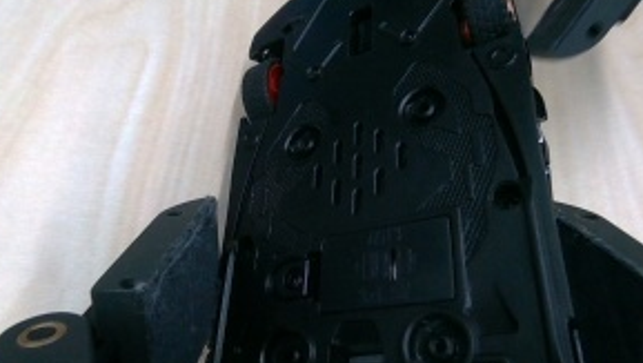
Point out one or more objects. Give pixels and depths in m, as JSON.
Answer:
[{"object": "black toy car", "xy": [383, 208], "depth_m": 0.080}]

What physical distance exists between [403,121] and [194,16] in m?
0.102

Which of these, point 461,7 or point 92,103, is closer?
point 461,7

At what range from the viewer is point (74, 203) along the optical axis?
0.429 feet

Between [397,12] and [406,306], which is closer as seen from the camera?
[406,306]

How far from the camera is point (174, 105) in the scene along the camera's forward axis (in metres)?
0.145

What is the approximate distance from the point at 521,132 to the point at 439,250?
2.3cm

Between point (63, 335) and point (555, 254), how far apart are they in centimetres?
6.7

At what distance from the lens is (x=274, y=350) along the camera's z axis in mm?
76

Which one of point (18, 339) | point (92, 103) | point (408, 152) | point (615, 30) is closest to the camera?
point (18, 339)

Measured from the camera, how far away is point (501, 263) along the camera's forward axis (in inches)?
2.71

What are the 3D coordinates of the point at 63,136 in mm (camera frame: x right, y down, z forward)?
(-73, -13, 139)

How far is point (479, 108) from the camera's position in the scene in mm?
81

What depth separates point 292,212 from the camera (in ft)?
0.284

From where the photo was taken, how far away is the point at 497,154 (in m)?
0.076

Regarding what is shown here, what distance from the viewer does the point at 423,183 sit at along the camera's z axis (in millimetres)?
78

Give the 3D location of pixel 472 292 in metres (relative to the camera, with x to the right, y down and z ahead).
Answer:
(0.022, 0.016, 0.068)
